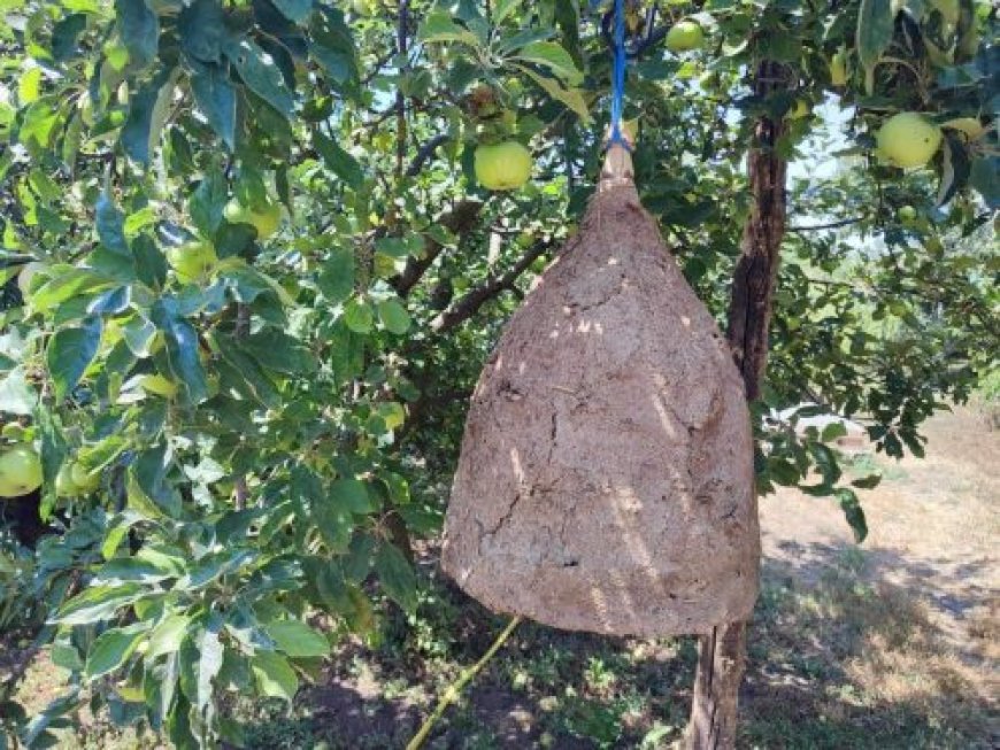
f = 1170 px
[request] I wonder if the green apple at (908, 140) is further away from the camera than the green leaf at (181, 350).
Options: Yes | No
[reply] Yes
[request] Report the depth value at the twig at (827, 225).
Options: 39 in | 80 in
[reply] 80 in
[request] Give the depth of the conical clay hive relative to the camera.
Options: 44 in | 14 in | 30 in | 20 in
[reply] 44 in
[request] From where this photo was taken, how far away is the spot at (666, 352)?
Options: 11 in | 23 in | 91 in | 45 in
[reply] 45 in
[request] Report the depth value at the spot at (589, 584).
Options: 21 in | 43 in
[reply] 43 in
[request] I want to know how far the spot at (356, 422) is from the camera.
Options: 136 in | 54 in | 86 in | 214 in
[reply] 54 in
